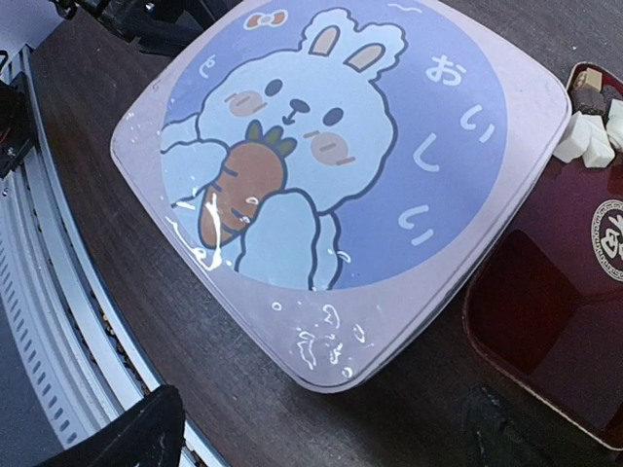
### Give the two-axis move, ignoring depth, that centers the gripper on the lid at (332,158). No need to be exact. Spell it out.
Right zero centimetres / up six centimetres.

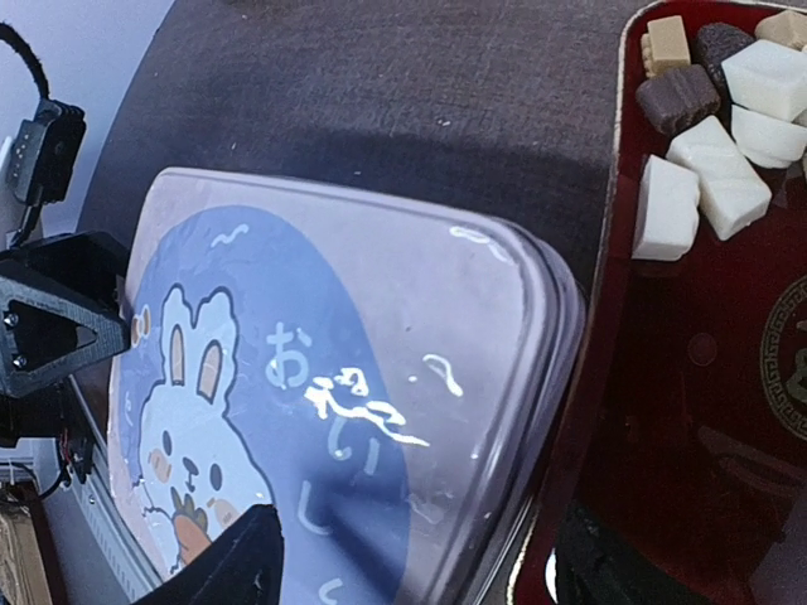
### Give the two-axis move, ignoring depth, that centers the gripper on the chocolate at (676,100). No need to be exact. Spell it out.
Right eight centimetres / up ten centimetres.

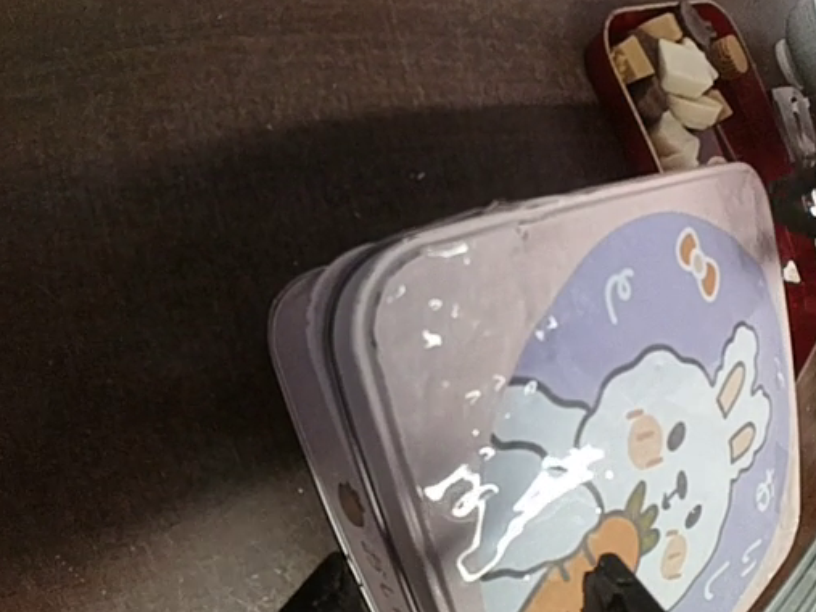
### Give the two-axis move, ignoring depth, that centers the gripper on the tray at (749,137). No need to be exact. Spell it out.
Right nineteen centimetres / up five centimetres.

